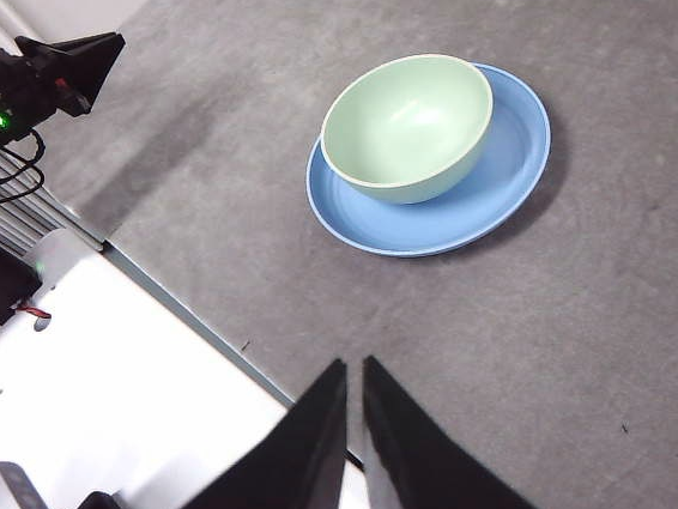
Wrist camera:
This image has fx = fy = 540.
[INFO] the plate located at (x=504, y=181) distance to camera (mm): 411
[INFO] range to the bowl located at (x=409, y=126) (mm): 463
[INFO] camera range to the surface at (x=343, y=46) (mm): 582
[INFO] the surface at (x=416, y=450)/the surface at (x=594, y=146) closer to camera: surface at (x=416, y=450)
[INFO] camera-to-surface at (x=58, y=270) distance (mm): 550
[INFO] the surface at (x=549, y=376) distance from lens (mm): 335
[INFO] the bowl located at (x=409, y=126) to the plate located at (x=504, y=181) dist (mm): 101
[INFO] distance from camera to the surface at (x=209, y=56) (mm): 661
